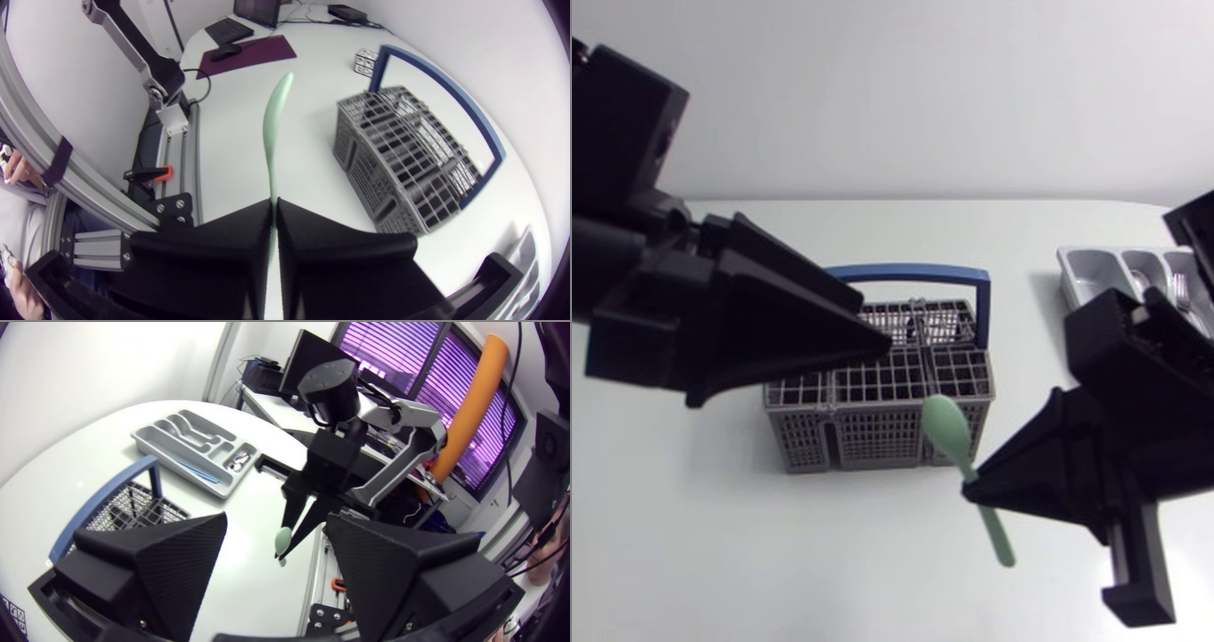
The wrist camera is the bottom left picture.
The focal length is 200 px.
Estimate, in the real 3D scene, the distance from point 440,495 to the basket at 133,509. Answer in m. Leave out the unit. 1.935
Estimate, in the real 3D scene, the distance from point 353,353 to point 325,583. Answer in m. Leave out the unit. 2.323
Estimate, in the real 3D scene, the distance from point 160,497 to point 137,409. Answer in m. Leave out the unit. 0.626
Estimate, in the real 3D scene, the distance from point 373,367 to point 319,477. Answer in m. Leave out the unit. 2.358
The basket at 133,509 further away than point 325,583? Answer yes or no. No
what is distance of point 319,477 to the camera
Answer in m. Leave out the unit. 0.210
